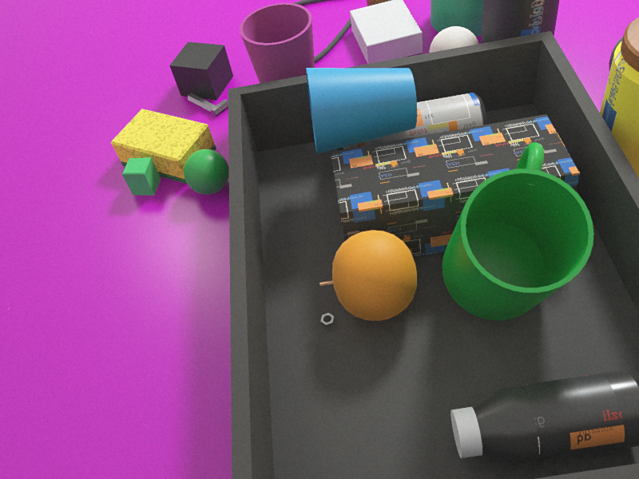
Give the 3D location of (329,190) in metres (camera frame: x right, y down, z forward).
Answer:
(0.009, -0.046, 0.599)

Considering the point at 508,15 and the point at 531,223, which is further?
the point at 508,15

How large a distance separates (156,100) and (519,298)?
495 millimetres

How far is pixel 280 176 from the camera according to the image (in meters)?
0.620

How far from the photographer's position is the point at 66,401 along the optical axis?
50.0cm

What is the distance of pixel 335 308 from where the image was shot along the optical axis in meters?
0.515

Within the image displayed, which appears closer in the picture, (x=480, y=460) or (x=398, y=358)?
(x=480, y=460)

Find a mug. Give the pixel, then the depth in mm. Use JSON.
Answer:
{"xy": [517, 241], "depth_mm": 491}

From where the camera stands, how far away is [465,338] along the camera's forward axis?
1.581ft

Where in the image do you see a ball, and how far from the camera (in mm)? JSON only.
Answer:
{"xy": [206, 172], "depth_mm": 591}

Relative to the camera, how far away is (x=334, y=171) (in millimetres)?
521

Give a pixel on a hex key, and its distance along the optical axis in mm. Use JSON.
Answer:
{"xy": [209, 105], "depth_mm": 698}

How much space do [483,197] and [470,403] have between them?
0.144 m

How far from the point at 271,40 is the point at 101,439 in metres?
0.408

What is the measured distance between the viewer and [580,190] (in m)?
0.549

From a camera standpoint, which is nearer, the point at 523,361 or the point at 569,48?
the point at 523,361

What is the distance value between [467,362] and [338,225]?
170 millimetres

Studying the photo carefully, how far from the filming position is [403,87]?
51.7cm

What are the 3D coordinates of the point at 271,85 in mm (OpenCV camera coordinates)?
(-44, -143, 595)

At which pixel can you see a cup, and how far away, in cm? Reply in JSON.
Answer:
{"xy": [277, 29], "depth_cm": 64.8}

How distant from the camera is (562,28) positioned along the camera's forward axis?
710 millimetres
